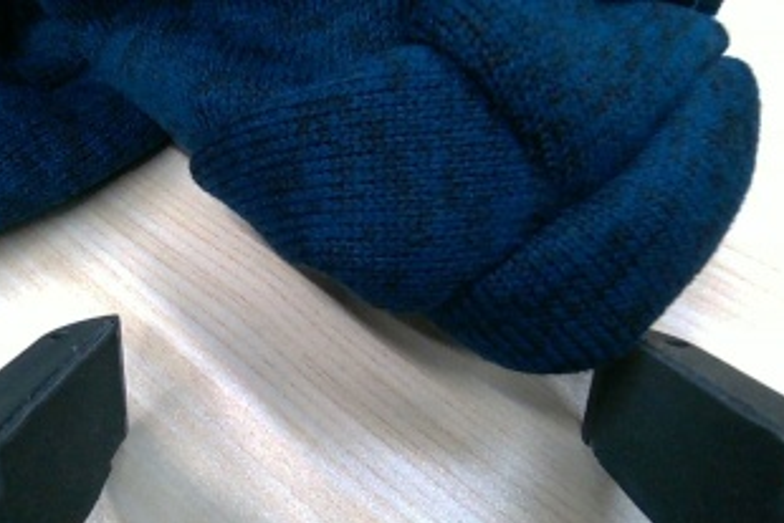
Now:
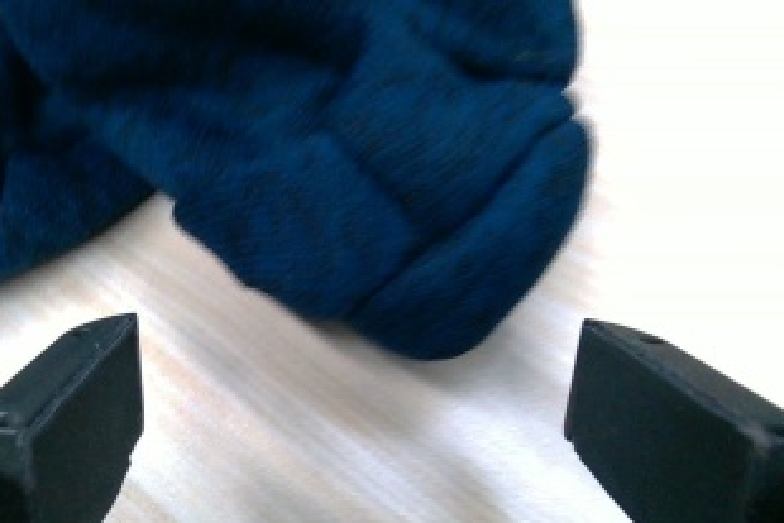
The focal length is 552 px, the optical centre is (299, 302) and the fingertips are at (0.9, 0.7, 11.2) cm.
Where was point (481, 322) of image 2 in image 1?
[632, 322]
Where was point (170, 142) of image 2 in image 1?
[191, 63]
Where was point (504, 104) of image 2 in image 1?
[650, 26]
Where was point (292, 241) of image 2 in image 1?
[365, 196]
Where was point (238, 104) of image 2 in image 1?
[287, 14]
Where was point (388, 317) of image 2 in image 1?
[498, 311]
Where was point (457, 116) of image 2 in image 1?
[596, 34]
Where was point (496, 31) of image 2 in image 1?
out of view
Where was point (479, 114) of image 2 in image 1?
[622, 34]
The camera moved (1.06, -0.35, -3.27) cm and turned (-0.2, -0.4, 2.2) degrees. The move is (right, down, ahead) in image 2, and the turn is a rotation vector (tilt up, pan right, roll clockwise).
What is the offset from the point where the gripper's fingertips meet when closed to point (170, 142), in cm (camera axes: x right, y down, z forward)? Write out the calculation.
Same point in image 1: (191, 63)
Lens distortion: small
With the camera's turn undone = (191, 63) rotated by (0.2, 0.4, -2.2) degrees = (186, 65)
Disparity in y = 65 - 142 = -77 px
Pixels from centre = 65 - 302 = -237 px
Depth = (focal length · move down - pixels from centre · move ahead) / disparity = (552 · (-0.35) - (-237) · (-3.27)) / (-77) = (-193.2 - 774.99) / (-77) = -968.19 / (-77) = 12.6 cm
Right of the camera = (x - centre x) · depth / focal length = (170 - 299) · 12.6 / 552 = -2.9 cm
Down from the camera = (y - centre y) · depth / focal length = (142 - 302) · 12.6 / 552 = -3.7 cm
Offset = (right, down, depth) - fingertips = (-2.9, -3.7, 12.6) - (0.9, 0.7, 11.2) = (-3.8, -4.4, 1.4) cm
Would the fingertips close on that exact spot? no
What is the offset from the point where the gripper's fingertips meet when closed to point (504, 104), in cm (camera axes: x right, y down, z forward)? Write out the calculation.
Same point in image 1: (650, 26)
Lens distortion: small
With the camera's turn undone = (650, 26) rotated by (0.2, 0.4, -2.2) degrees = (645, 9)
Disparity in x = 645 - 504 = 141 px
Pixels from centre = 645 - 299 = 346 px
Depth = (focal length · move right - pixels from centre · move ahead) / disparity = (552 · 1.06 - 346 · (-3.27)) / 141 = (585.12 - (-1131.42)) / 141 = 1716.54 / 141 = 12.2 cm
Right of the camera = (x - centre x) · depth / focal length = (504 - 299) · 12.2 / 552 = 4.5 cm
Down from the camera = (y - centre y) · depth / focal length = (104 - 302) · 12.2 / 552 = -4.4 cm
Offset = (right, down, depth) - fingertips = (4.5, -4.4, 12.2) - (0.9, 0.7, 11.2) = (3.6, -5.1, 1.0) cm
Would the fingertips close on that exact spot? no
